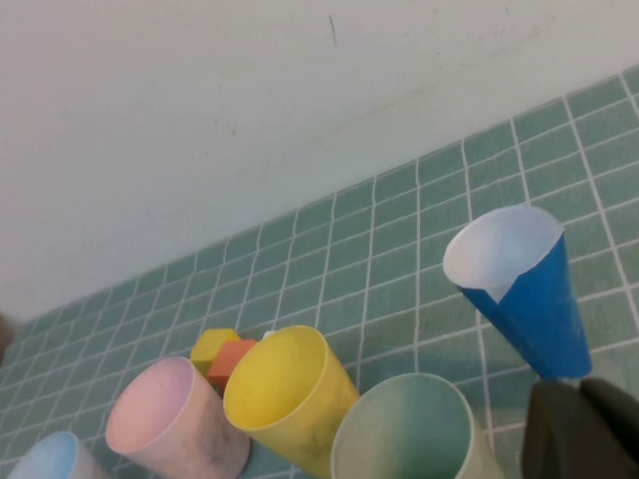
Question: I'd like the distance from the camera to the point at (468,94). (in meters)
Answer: 0.587 m

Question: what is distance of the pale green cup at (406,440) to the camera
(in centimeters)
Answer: 36.7 cm

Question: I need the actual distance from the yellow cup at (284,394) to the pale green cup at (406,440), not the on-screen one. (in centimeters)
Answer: 10.6 cm

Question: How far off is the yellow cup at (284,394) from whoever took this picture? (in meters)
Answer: 0.442 m

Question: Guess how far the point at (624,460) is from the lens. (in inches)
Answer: 3.3 in

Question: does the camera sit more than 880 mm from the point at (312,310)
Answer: no

